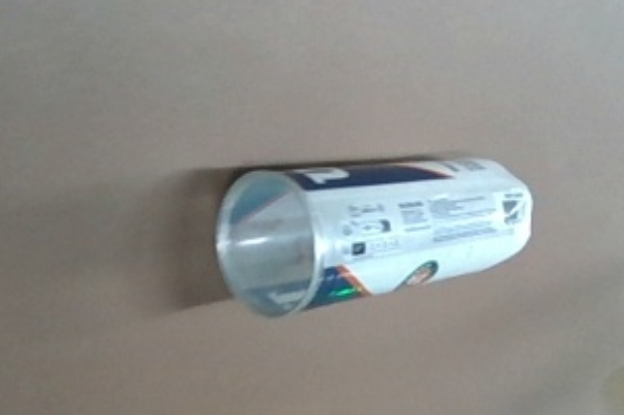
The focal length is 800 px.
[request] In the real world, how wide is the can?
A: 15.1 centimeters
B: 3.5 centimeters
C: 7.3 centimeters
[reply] C
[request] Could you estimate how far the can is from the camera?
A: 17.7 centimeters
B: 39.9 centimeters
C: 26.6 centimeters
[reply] B
